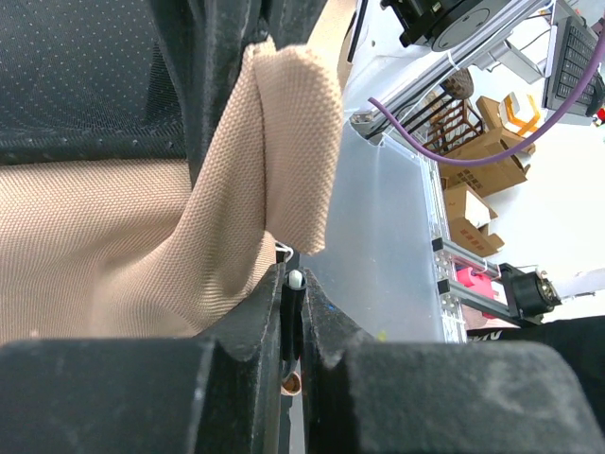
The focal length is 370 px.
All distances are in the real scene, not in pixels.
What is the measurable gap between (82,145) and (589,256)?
7.398ft

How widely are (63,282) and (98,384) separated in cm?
10.4

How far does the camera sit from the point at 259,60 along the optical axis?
0.067m

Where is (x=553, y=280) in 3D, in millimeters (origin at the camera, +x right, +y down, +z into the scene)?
(665, 129, 944)

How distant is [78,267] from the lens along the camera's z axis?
0.115 metres

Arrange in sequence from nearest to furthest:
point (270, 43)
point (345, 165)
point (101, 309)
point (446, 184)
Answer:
1. point (270, 43)
2. point (101, 309)
3. point (345, 165)
4. point (446, 184)

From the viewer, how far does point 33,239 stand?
0.103 meters

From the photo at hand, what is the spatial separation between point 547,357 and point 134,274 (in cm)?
10.2

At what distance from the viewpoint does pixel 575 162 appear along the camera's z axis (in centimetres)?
203.4

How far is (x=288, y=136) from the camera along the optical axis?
0.066 metres

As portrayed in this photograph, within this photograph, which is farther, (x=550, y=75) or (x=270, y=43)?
(x=550, y=75)

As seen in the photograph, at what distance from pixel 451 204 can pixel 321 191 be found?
6.978ft

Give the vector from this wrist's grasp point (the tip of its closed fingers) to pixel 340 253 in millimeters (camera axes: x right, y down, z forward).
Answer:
(86, 24, 537)

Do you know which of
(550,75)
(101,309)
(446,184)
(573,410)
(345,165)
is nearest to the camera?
(573,410)

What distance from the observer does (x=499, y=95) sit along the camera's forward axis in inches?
94.21

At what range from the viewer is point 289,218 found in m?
0.074

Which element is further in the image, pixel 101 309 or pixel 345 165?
pixel 345 165

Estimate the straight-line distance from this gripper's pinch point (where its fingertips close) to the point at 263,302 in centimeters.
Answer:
4.7

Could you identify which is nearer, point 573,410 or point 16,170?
point 573,410

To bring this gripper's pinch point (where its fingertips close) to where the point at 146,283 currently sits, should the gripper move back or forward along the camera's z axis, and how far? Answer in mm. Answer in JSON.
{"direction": "back", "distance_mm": 46}

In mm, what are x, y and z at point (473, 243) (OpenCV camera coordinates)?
(976, 72, 2022)

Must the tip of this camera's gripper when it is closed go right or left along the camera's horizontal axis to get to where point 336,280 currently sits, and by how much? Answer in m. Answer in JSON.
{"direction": "right", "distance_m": 0.073}

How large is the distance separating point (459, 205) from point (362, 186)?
54.06 inches

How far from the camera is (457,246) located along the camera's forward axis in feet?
2.972

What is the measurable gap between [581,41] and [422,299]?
1.822ft

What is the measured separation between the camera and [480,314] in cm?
102.6

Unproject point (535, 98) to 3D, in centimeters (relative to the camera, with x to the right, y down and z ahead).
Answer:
(146.7, -80.2, 223.5)
